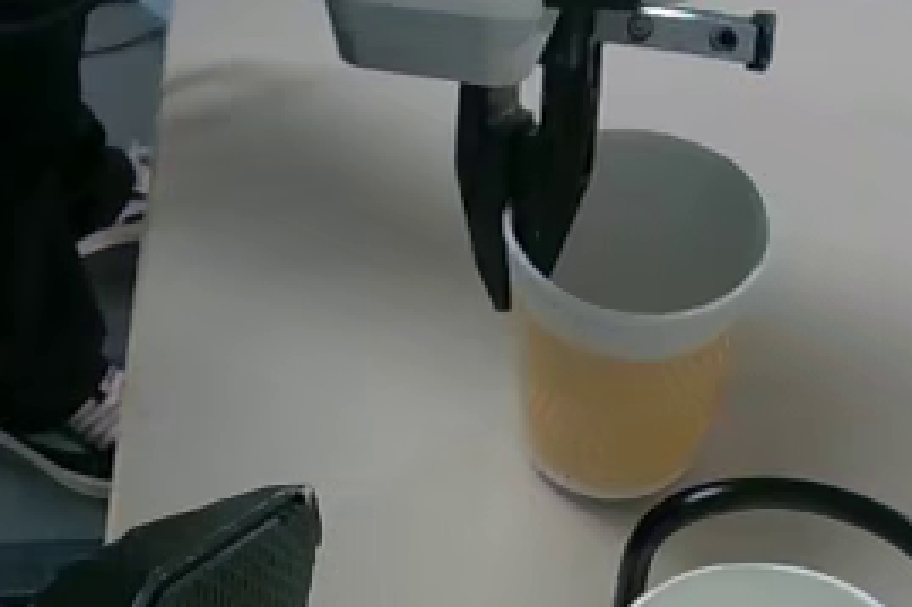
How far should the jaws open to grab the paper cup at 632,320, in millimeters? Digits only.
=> 60
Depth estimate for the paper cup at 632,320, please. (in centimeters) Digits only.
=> 32.1
